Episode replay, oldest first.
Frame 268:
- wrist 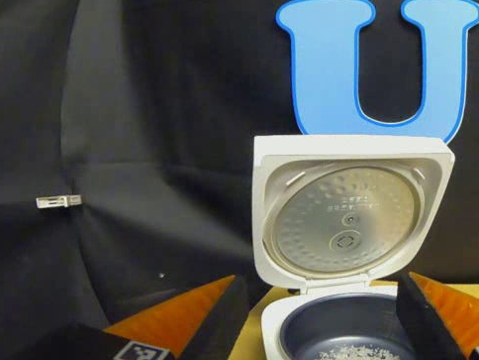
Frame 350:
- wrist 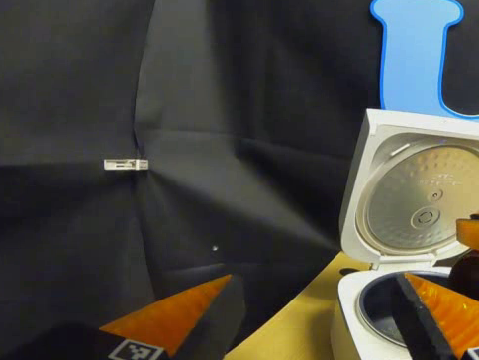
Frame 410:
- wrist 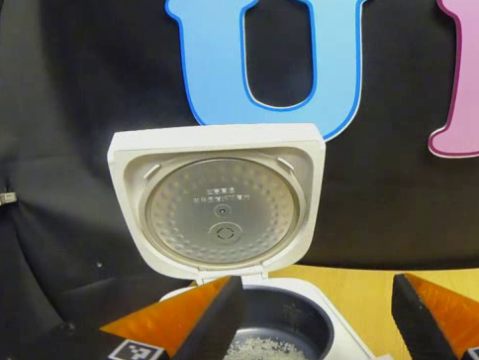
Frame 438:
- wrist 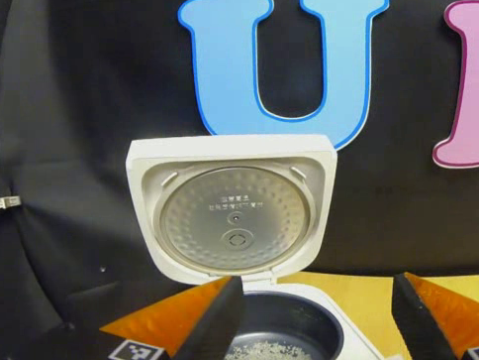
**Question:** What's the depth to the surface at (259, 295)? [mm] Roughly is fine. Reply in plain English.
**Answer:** The estimated depth of the surface at (259, 295) from the camera is 444 millimetres.

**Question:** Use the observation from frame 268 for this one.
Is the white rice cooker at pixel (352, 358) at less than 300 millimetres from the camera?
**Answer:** No.

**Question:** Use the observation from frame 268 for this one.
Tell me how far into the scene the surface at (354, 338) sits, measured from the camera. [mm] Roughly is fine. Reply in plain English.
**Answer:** The camera sees the surface at (354, 338) at a depth of 424 millimetres.

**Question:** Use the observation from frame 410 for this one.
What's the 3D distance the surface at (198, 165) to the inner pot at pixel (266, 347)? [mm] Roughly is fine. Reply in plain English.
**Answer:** As the crow flies, the surface at (198, 165) to the inner pot at pixel (266, 347) is 329 millimetres.

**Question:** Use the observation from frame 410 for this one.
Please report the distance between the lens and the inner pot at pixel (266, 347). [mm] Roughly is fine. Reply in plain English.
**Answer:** Measured from the camera, the inner pot at pixel (266, 347) is 427 millimetres away.

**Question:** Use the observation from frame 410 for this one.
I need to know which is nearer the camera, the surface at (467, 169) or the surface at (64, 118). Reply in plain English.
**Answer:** Of the surface at (467, 169) and the surface at (64, 118), the lower depth value goes to the surface at (467, 169).

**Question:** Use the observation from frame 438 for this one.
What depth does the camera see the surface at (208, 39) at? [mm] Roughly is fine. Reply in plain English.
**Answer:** From where the picture was taken, the surface at (208, 39) is about 469 millimetres away.

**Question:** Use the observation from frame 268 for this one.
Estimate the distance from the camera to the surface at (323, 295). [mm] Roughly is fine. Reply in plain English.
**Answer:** The surface at (323, 295) lies at roughly 427 millimetres from the camera.

